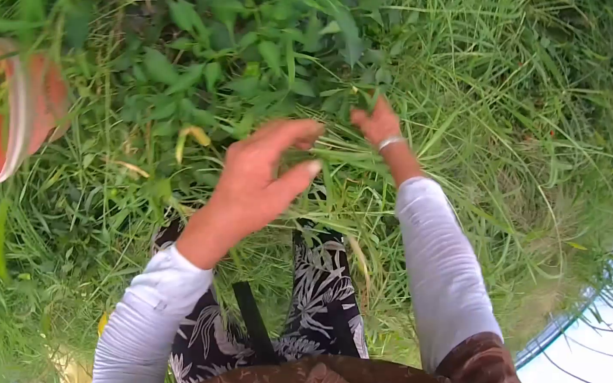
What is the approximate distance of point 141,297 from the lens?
212mm

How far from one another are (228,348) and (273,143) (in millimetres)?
390

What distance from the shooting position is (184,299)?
221 mm

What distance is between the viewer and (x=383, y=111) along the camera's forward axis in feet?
1.385

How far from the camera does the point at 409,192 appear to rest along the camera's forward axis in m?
0.333

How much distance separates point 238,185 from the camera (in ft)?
0.713

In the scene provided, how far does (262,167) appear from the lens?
0.720ft

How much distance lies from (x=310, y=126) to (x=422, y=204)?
18.0 cm

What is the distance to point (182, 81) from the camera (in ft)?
0.955

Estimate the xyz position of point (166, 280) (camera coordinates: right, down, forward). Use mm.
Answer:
(-130, 83, 213)

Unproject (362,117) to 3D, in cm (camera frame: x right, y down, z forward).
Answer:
(9.5, -12.4, 42.6)

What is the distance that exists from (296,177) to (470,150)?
0.543 meters

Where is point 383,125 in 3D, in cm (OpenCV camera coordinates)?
(12.6, -10.9, 41.3)

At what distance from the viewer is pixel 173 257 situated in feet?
0.733

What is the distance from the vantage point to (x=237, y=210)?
0.719ft
